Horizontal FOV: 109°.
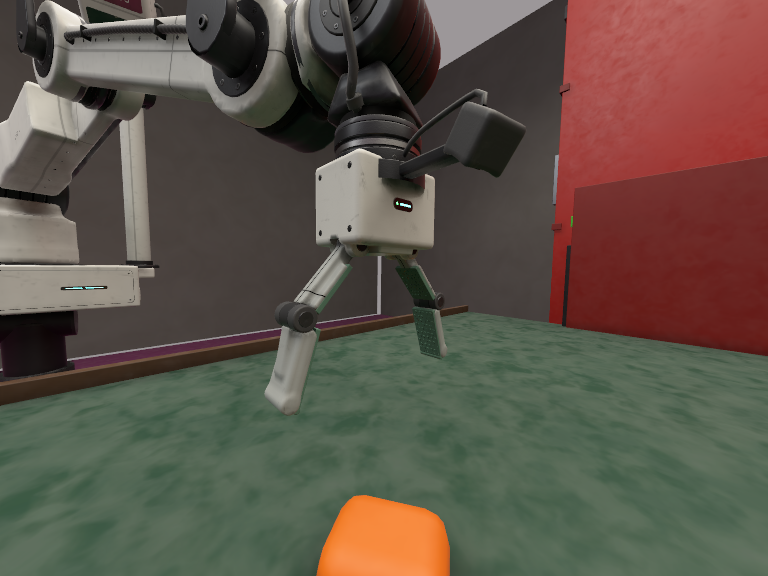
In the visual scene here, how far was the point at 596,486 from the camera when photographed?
0.271 metres

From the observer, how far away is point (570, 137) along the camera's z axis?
4.154 ft

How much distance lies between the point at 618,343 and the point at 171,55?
109.7cm

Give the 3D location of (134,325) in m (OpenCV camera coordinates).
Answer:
(-2.805, 0.422, 3.094)

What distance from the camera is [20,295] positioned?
0.557 meters

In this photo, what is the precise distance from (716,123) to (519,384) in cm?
126.2

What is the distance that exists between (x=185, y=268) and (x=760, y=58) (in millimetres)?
4454

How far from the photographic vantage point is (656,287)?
83.5 centimetres

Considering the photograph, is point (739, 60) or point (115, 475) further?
point (739, 60)

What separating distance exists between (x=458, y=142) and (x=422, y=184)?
0.210ft

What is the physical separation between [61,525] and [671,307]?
4.154ft

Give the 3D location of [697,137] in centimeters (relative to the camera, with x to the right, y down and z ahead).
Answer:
(112.9, -54.2, 99.1)

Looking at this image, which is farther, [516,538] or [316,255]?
[316,255]

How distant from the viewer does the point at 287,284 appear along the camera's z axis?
4295 mm

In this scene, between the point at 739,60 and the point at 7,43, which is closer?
the point at 739,60

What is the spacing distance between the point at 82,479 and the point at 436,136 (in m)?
5.082

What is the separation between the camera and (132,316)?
3.078 m

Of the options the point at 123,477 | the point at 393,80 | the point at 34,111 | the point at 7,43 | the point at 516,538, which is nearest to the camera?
the point at 393,80

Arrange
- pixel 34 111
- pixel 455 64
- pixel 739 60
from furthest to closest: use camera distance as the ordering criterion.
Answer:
pixel 455 64 → pixel 739 60 → pixel 34 111

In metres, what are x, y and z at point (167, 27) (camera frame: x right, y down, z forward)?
(-0.188, -0.226, 0.239)

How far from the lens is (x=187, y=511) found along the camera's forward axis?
0.238 meters

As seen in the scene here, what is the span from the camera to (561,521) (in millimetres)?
233

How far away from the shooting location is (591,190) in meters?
0.939
